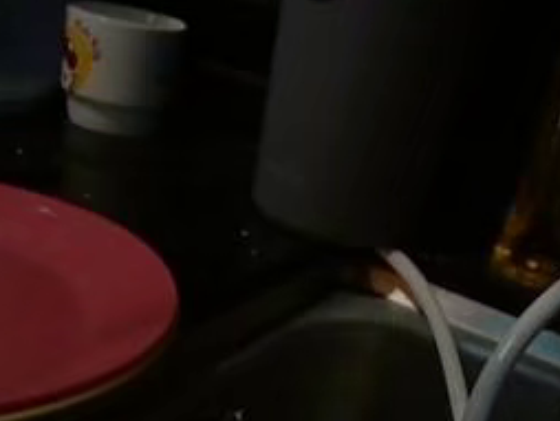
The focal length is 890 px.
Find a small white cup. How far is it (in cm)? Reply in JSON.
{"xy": [122, 51], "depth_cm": 61.9}
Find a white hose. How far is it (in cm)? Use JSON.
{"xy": [411, 274], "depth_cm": 55.0}
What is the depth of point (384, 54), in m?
0.495
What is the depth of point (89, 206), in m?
0.512
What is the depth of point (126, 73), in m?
0.627
